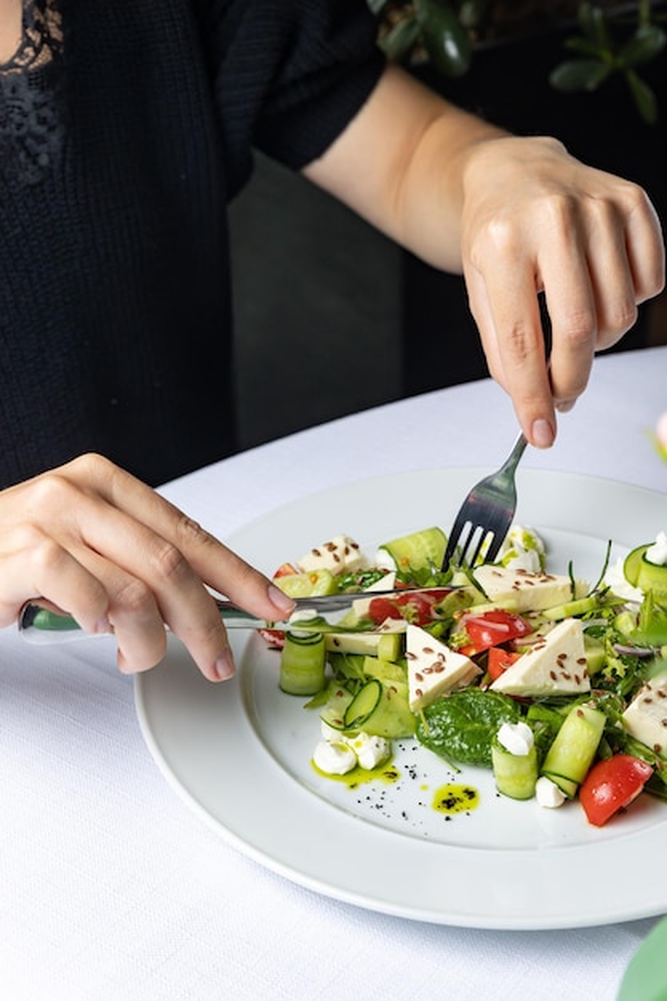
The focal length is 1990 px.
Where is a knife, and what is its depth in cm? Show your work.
Pixel: (235, 616)
Opposite edges: (18, 626), (459, 587)
Size in pixels = sqrt((459 - 18)^2 + (626 - 587)^2) = 443 px
Real size: about 19.1 cm
Distance from the camera = focal length * real size / size in pixels = 1990 * 19.1 / 443 = 85.8 cm
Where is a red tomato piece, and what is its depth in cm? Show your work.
Pixel: (613, 785)
Opposite edges: (586, 811), (640, 760)
Size in pixels = sqrt((640 - 586)^2 + (811 - 760)^2) = 74 px
Real size: about 3.0 cm
Distance from the camera = focal length * real size / size in pixels = 1990 * 3.0 / 74 = 80.7 cm
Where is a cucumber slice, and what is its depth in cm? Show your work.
Pixel: (575, 747)
Opposite edges: (559, 785), (592, 707)
Size in pixels = sqrt((592 - 559)^2 + (785 - 707)^2) = 85 px
Real size: about 3.4 cm
Distance from the camera = focal length * real size / size in pixels = 1990 * 3.4 / 85 = 79.6 cm
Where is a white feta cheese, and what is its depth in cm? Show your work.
Pixel: (527, 587)
Opposite edges: (475, 578), (584, 594)
Size in pixels = sqrt((584 - 475)^2 + (594 - 578)^2) = 110 px
Real size: about 4.9 cm
Distance from the camera = focal length * real size / size in pixels = 1990 * 4.9 / 110 = 88.6 cm
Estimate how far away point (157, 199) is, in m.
1.21
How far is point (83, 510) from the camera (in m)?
0.80
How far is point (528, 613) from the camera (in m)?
0.89
